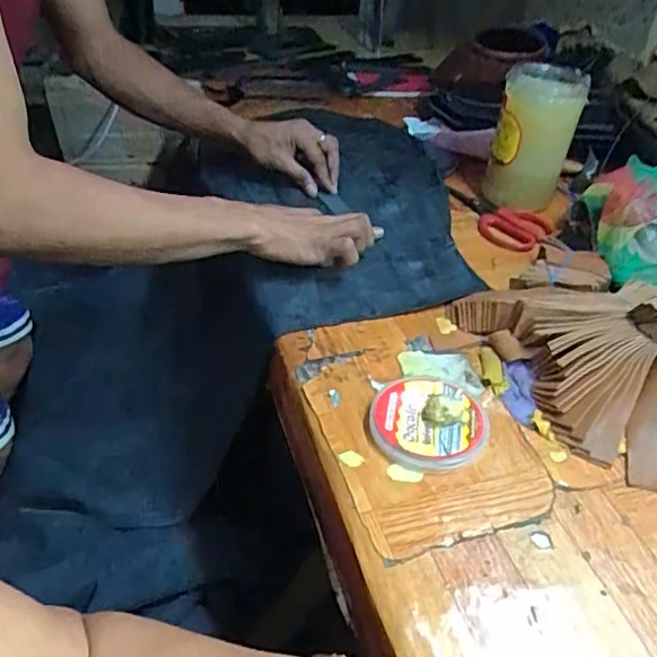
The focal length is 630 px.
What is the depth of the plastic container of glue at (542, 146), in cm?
80.4
